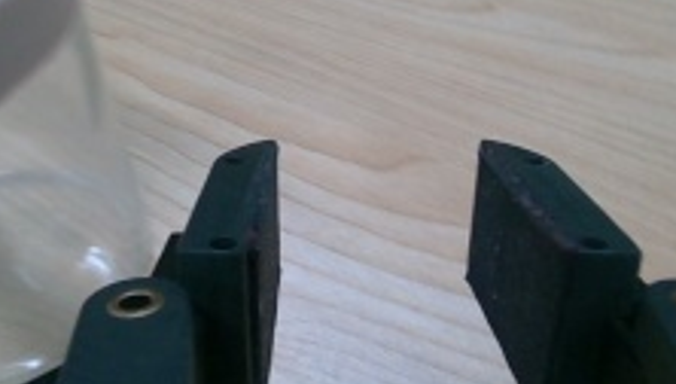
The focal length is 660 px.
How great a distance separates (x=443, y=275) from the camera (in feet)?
0.582

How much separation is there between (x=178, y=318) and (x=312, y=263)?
0.113 meters

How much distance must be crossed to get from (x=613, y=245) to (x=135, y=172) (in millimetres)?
159

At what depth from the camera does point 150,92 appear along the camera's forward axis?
0.233 metres

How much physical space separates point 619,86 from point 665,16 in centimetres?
5.5

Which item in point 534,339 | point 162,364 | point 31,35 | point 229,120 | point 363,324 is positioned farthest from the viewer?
point 229,120

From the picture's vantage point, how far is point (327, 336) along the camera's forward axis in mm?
165

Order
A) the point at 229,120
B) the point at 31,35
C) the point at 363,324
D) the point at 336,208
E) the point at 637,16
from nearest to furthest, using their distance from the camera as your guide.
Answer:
the point at 31,35 < the point at 363,324 < the point at 336,208 < the point at 229,120 < the point at 637,16

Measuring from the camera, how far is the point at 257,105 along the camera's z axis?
0.747 feet

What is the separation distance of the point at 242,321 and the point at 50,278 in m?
0.115

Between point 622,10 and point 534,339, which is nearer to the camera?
point 534,339

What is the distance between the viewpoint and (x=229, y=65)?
24.4 centimetres

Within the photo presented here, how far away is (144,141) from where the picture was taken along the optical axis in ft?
0.705

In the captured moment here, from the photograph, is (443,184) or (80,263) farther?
(443,184)

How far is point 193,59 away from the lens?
0.811 feet

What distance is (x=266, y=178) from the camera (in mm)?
96

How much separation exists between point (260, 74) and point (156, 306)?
0.178 metres

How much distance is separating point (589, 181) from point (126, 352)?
169 mm

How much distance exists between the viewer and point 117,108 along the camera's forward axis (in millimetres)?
227

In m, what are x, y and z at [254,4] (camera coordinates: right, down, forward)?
(-0.035, -0.078, 0.273)

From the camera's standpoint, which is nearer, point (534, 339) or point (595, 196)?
point (534, 339)

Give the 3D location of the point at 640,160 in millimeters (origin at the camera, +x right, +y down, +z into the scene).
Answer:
(94, -10, 208)

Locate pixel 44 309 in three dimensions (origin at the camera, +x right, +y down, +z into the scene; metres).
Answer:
(-0.076, 0.030, 0.169)
